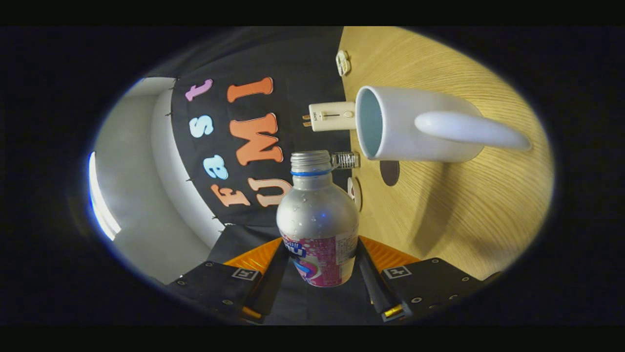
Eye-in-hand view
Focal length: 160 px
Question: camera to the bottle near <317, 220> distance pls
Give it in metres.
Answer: In this image, the depth of the bottle near <317, 220> is roughly 0.100 metres.

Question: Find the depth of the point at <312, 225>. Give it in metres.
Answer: In camera coordinates, the point at <312, 225> has a depth of 0.099 metres.

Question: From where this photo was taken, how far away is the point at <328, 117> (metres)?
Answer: Along the camera's viewing axis, the point at <328, 117> is 0.520 metres out.

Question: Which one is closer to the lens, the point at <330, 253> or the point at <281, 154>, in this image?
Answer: Out of the point at <330, 253> and the point at <281, 154>, closest to the camera is the point at <330, 253>.

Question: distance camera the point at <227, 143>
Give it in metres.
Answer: From where the picture was taken, the point at <227, 143> is about 0.954 metres away.

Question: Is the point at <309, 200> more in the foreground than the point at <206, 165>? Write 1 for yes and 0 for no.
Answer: 1

